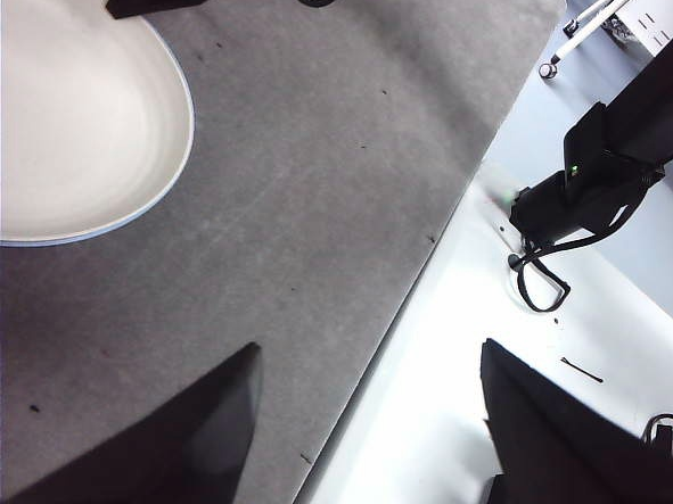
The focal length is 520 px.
[request] With 10 cm more along my pointing direction, would I still be short of the white plate located at (67, 107)? (yes/no)
[reply] Yes.
[request] Up or down, and how much, to bring the fingers in line with the white plate located at (67, 107) in the wrist camera picture? Tell me briefly.
[reply] Roughly 3.0 cm up.
[request] Quick one: lateral offset from the jaws to the white plate located at (67, 107)? Tell me briefly.
[reply] Approximately 19.4 cm left.
